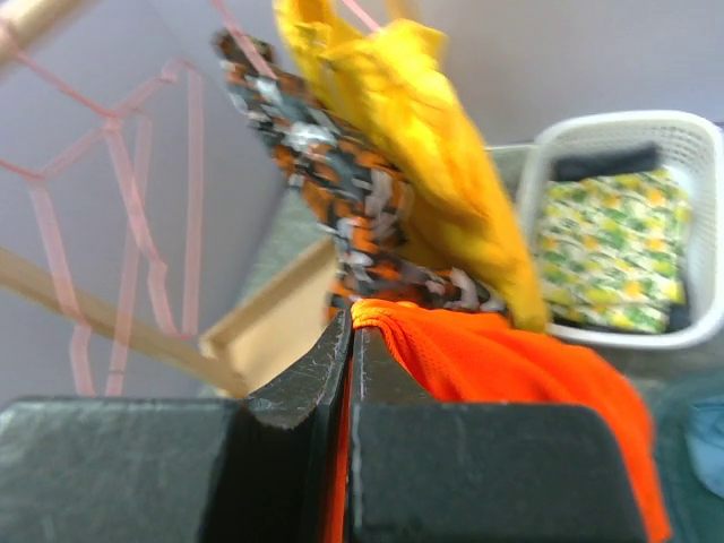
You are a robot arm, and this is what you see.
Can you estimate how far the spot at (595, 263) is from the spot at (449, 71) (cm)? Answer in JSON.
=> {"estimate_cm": 38.5}
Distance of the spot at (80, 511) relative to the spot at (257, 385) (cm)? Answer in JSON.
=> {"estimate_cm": 78.9}
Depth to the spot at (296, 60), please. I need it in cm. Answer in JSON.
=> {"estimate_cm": 59.9}
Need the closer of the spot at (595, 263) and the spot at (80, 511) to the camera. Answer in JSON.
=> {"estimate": "spot at (80, 511)"}
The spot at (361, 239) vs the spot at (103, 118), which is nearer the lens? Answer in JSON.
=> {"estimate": "spot at (361, 239)"}
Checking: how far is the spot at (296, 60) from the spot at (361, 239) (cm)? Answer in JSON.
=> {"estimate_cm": 35.0}
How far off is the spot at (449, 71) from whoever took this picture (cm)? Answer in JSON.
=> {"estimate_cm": 73.0}
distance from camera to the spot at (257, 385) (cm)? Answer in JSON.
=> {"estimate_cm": 77.5}
